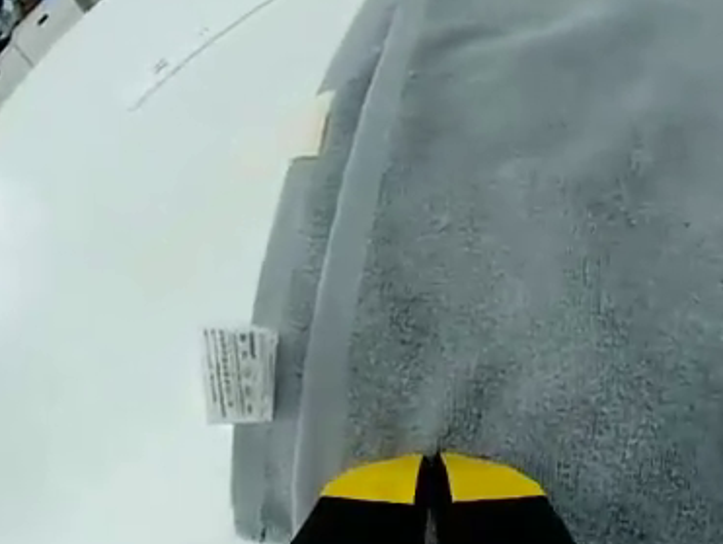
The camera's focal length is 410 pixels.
Which has the larger distance to the camera, the spot at (295, 180) or the spot at (244, 351)?

Farther: the spot at (295, 180)

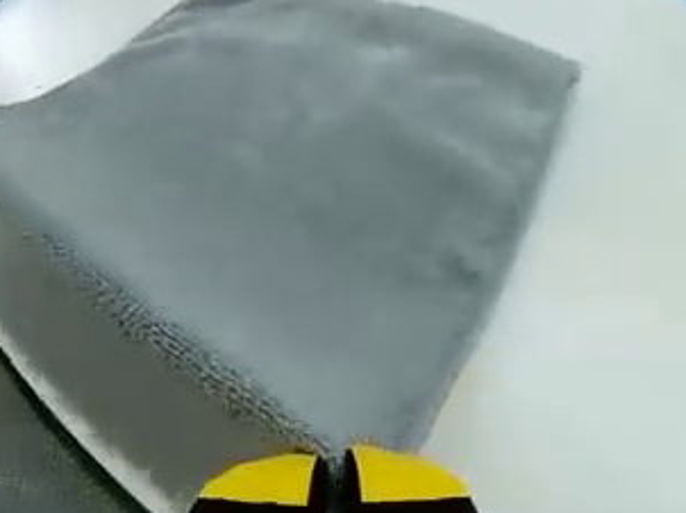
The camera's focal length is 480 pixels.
Which has the larger distance to the camera, the spot at (126, 94) or the spot at (289, 228)?

Farther: the spot at (126, 94)

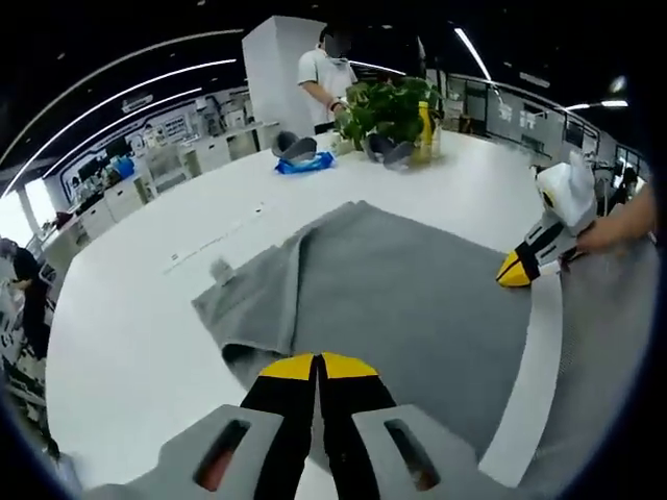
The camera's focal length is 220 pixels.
Which has the larger distance to the camera, the spot at (349, 208) or the spot at (299, 84)?

Farther: the spot at (299, 84)

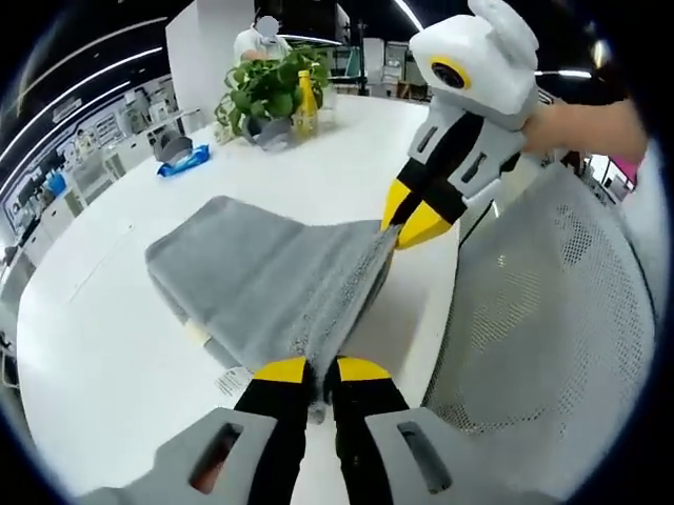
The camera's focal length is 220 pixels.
Which has the larger distance to the camera, the spot at (372, 187) or the spot at (246, 172)?

Farther: the spot at (246, 172)

